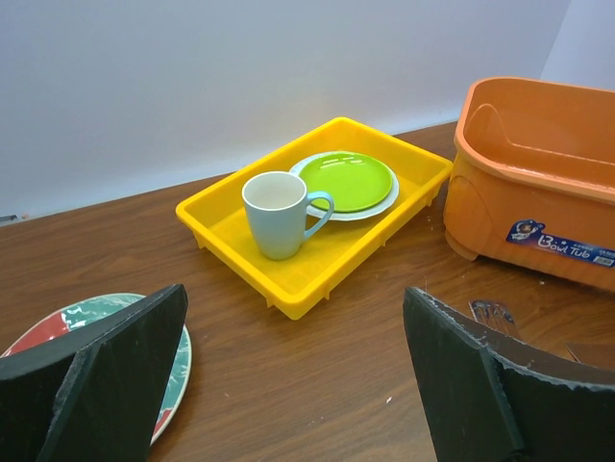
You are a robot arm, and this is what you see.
camera range to point [37, 379] ... 3 inches
point [343, 89]/point [326, 238] closer to camera ... Point [326, 238]
point [288, 416] camera depth ... 15 inches
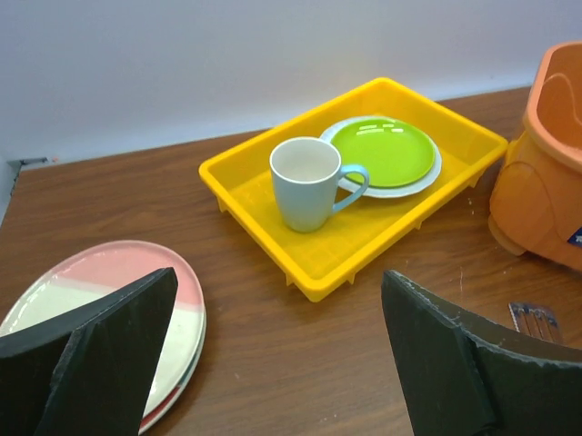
camera range to point [65, 335] ... 3 inches
point [72, 300]/point [265, 198] closer to camera ... Point [72, 300]
point [370, 274] camera depth ... 17 inches
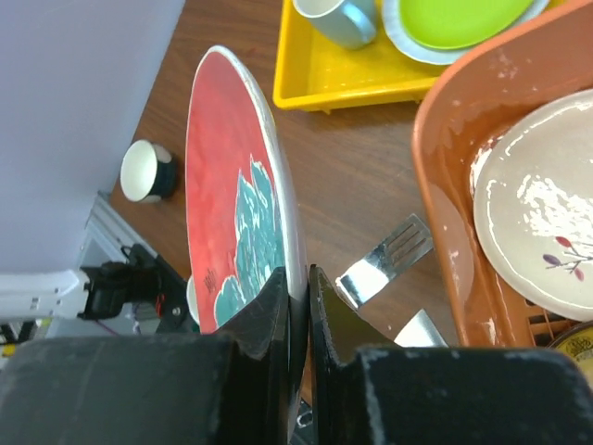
camera range to point [16, 125] ... 25 inches
point [550, 252]/point [48, 314] closer to camera ... Point [550, 252]
point [155, 293] camera depth ... 26 inches
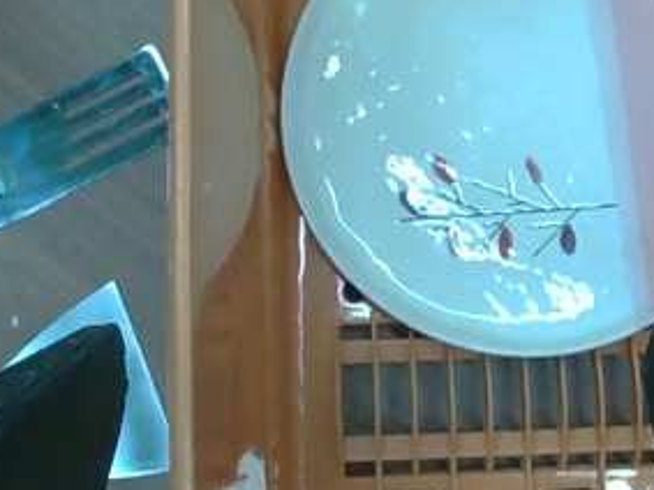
camera range to point [82, 479] ... 5 inches
point [585, 382]/point [241, 283] closer to camera ... Point [241, 283]
point [521, 98] camera depth ... 15 inches
